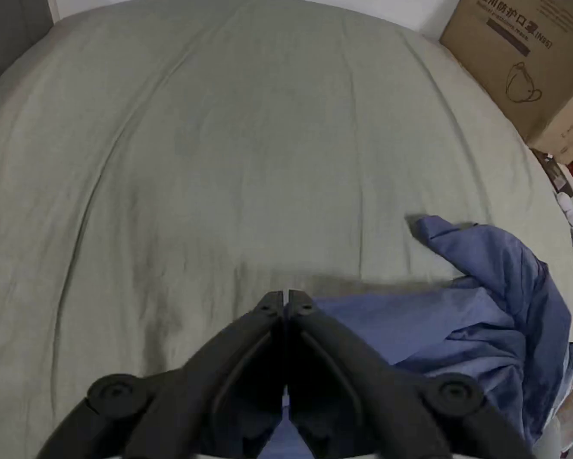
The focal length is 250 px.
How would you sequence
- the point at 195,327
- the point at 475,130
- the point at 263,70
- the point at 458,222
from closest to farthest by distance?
1. the point at 195,327
2. the point at 458,222
3. the point at 263,70
4. the point at 475,130

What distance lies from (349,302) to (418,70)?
539mm

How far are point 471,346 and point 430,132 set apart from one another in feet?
1.004

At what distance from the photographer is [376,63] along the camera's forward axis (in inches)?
15.44

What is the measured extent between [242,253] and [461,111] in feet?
1.701

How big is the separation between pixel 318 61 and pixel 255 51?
0.111m

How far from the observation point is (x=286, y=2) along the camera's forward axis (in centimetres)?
49.8

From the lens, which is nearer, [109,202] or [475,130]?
[109,202]

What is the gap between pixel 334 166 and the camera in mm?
252

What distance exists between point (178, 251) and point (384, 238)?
7.32 inches

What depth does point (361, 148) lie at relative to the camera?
271 mm

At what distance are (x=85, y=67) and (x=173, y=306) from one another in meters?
0.428

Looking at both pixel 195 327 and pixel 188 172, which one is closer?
pixel 195 327

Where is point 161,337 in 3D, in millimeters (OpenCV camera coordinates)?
(-91, 83, 158)

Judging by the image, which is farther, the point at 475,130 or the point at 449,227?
the point at 475,130

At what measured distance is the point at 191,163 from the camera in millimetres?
222

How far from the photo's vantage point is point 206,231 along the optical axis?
19.8cm

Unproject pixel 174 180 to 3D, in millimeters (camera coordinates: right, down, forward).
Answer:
(-105, -43, 211)

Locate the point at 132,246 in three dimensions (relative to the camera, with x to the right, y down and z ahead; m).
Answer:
(-0.128, 0.018, 0.180)

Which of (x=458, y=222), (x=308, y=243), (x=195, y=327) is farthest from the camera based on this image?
(x=458, y=222)

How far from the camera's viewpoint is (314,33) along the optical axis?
0.405 metres

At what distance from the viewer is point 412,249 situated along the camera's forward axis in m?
0.227

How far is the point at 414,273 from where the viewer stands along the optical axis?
0.217 meters
